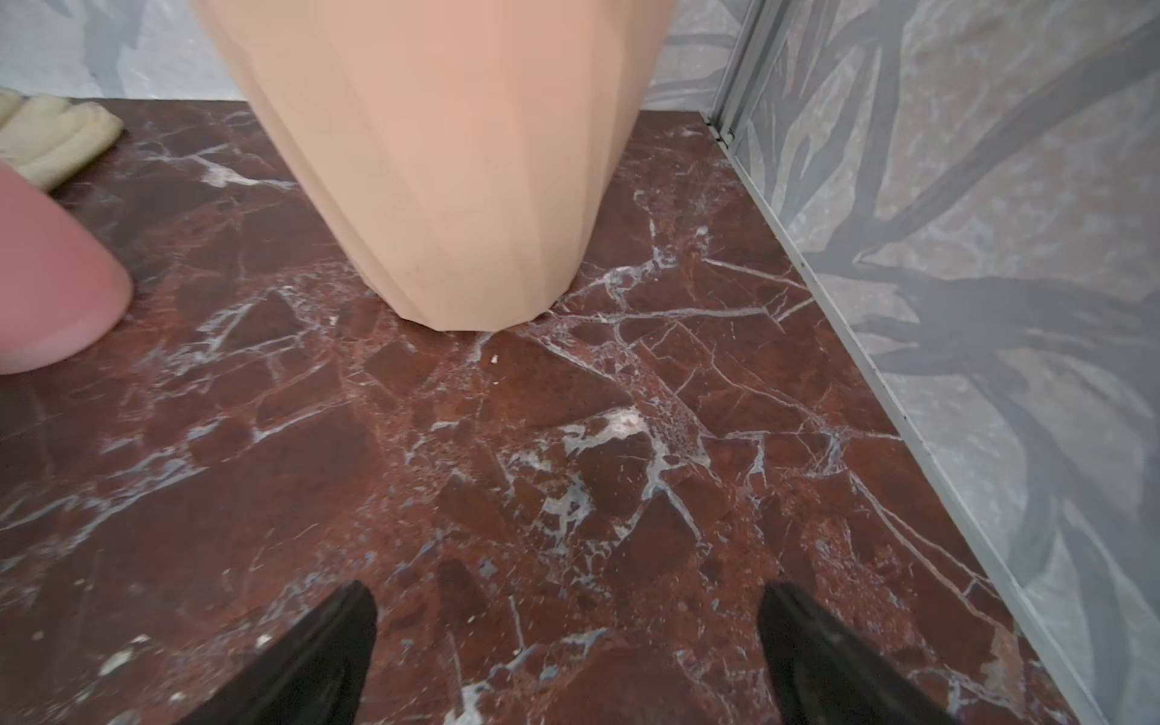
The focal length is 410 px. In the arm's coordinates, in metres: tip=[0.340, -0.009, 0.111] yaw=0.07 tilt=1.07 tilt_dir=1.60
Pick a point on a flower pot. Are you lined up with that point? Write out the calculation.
Flower pot: pixel (440, 156)
Going straight down, the gripper lands at: (549, 632)
Error right in the image ≈ -0.049 m
Error up in the image ≈ 0.126 m
Image right, in the arm's axes = (cos(yaw), sin(yaw)) = (cos(0.07), sin(0.07)) = (0.998, 0.070)
Image up, in the arm's axes = (-sin(yaw), cos(yaw)) = (-0.070, 0.998)
Move = error right × image right + error up × image up = -0.049 × (0.998, 0.070) + 0.126 × (-0.070, 0.998) = (-0.058, 0.122) m
New position = tip + move = (0.340, -0.009) + (-0.058, 0.122) = (0.282, 0.113) m
Distance to move = √((-0.058)² + 0.122²) = 0.135 m
Lined up (within 0.02 m)? 0.135 ≥ 0.02, so no
